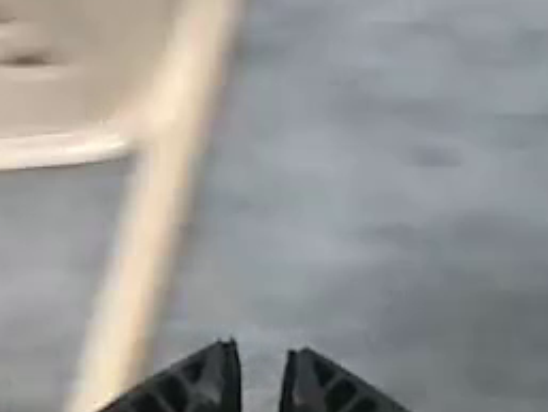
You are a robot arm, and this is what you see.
Roughly how far is the point at 412,188 from the single chopstick seen at 192,97 in the actual scene? I need it in cm. Digits only.
Answer:
5.0
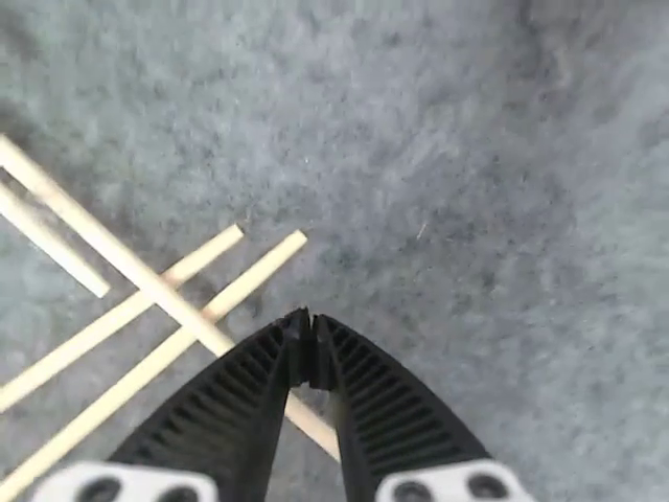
Roughly how far is the point at 134,373 from the single chopstick seen at 106,240 in the actual scene? I need it in cm. Digits only.
Answer:
3.9
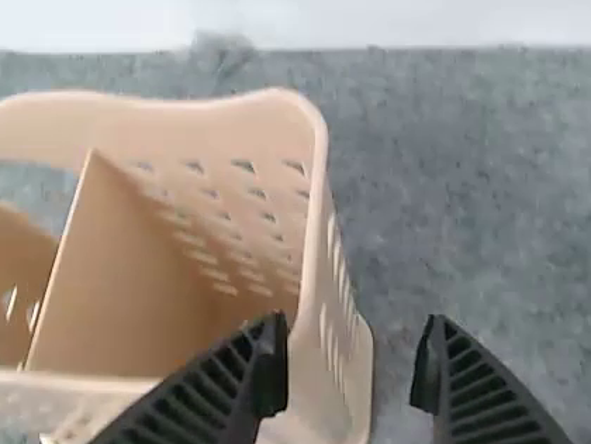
Roughly how far is the point at 366,174 from the point at 391,319 in the actual scene? I need it in cm. Digits only.
Answer:
8.1
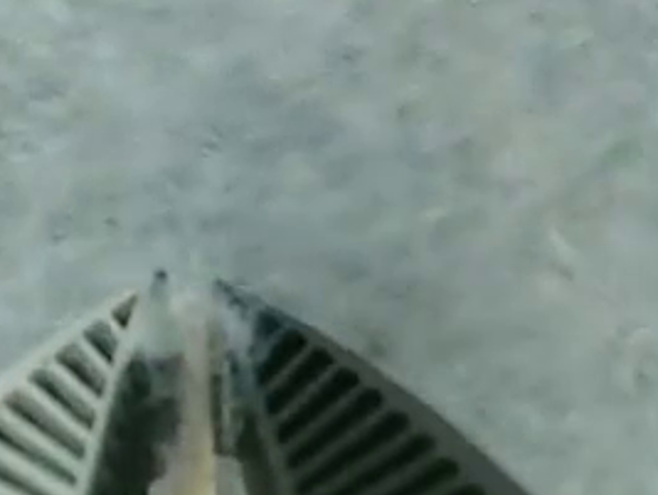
Roughly how far is the point at 87,222 from the point at 597,213 in the actual scene? I need it in cm. Digits only.
Answer:
11.2
